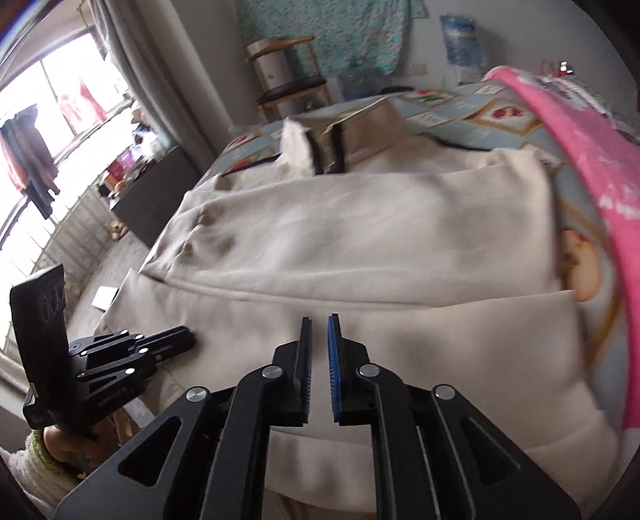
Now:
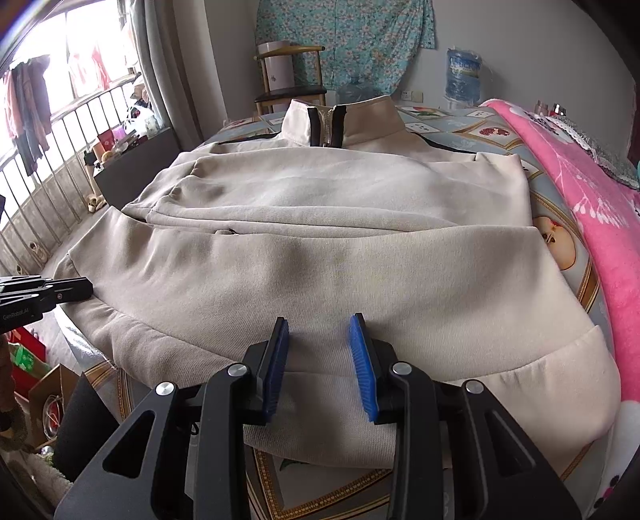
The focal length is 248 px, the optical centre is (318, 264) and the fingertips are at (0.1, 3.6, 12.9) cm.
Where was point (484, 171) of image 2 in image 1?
[501, 178]
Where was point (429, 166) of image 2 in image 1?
[442, 182]
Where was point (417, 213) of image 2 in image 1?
[429, 264]
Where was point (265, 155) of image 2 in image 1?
[268, 192]
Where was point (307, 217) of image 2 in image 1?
[315, 290]
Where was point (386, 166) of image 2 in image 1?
[394, 193]
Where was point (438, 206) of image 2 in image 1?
[453, 246]
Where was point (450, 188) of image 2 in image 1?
[465, 217]
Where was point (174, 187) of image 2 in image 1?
[185, 242]
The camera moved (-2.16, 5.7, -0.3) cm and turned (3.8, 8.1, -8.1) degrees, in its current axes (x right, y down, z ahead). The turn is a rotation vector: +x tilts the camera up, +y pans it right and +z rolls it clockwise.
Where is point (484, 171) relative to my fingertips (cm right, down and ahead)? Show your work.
Match in image 1: (501, 178)
Lens distortion: too large to triangulate
Depth ~ 21.8 cm
Right of the camera ~ 18.7 cm
Down from the camera ~ -10.6 cm
From the fingertips = (right, down, depth) - fingertips = (18.7, -10.6, 21.8) - (0.1, 3.6, 12.9) = (18.6, -14.2, 8.9) cm
Between the fingers? no
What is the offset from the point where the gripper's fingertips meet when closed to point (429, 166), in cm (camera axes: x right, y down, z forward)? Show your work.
Match in image 1: (442, 182)
Lens distortion: too large to triangulate
Depth ~ 23.1 cm
Right of the camera ~ 11.9 cm
Down from the camera ~ -10.5 cm
From the fingertips = (right, down, depth) - fingertips = (11.9, -10.5, 23.1) - (0.1, 3.6, 12.9) = (11.8, -14.1, 10.2) cm
Between the fingers? no
